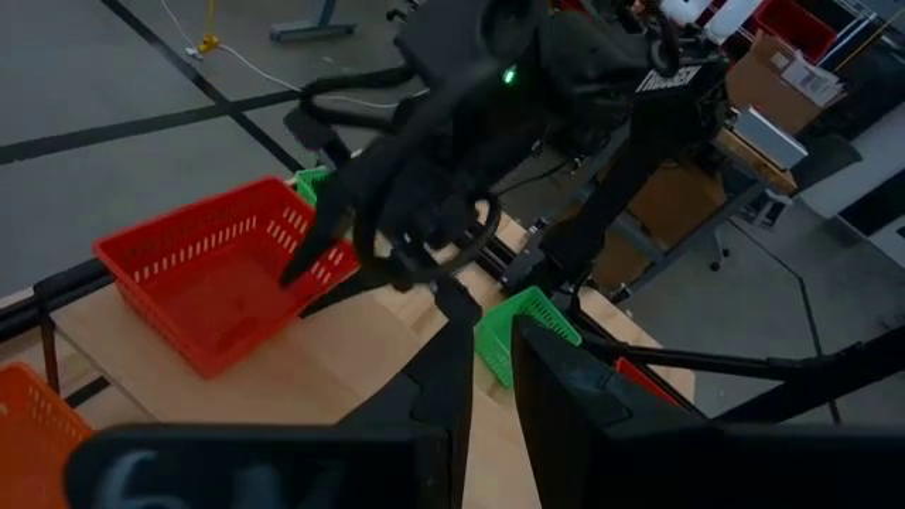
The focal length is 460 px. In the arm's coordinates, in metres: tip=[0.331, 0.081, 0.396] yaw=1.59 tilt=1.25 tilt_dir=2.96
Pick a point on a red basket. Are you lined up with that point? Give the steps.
Red basket: at (195, 263)
Going straight down, the gripper lands: below the picture
Gap right in the picture: about -0.113 m
Gap up in the picture: about 0.199 m
Picture right, in the arm's axes = (cos(yaw), sin(yaw)) = (cos(1.59), sin(1.59)) = (-0.019, 1.000)
Picture up, in the arm's axes = (-sin(yaw), cos(yaw)) = (-1.000, -0.019)
Move = gap right * picture right + gap up * picture up = -0.113 * (-0.019, 1.000) + 0.199 * (-1.000, -0.019) = (-0.197, -0.117) m
Target = tip + move = (0.331, 0.081) + (-0.197, -0.117) = (0.134, -0.036) m
Length of the move = sqrt((-0.197)^2 + (-0.117)^2) = 0.229 m
Lined up (within 0.02 m)? 0.229 >= 0.02, so no
